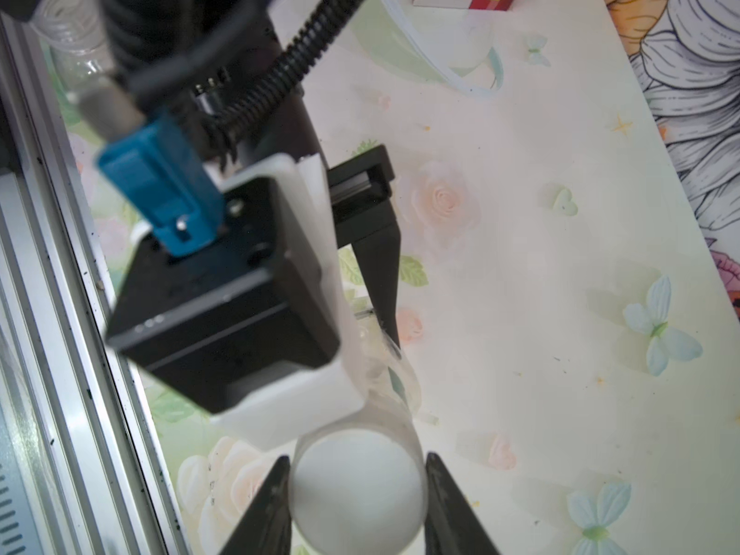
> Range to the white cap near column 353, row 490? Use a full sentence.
The depth of the white cap near column 353, row 490 is 8.0 centimeters.
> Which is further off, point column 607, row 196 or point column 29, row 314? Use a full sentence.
As for point column 607, row 196 and point column 29, row 314, the farther away is point column 607, row 196.
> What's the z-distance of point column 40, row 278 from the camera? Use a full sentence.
In this image, the depth of point column 40, row 278 is roughly 30.9 centimeters.
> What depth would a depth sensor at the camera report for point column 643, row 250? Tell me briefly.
Point column 643, row 250 sits 42.2 centimeters from the camera.
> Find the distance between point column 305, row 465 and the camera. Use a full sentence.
From the lens, point column 305, row 465 is about 7.9 centimeters away.
